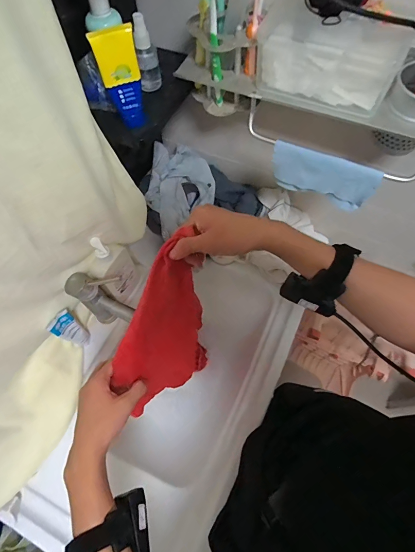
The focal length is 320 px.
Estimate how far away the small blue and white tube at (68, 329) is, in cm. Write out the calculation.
Endpoints: (55, 316), (86, 344)
Physical size ≈ 8.6 cm
Apparent size = √((86 − 55)² + (344 − 316)²) = 42 px
Depth = focal length × physical size ÷ apparent size = 320 × 8.6 ÷ 42 = 65.5 cm
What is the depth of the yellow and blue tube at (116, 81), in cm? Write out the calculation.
Endpoints: (108, 28), (133, 128)
Physical size ≈ 13.9 cm
Apparent size = √((133 − 108)² + (128 − 28)²) = 103 px
Depth = focal length × physical size ÷ apparent size = 320 × 13.9 ÷ 103 = 43.2 cm
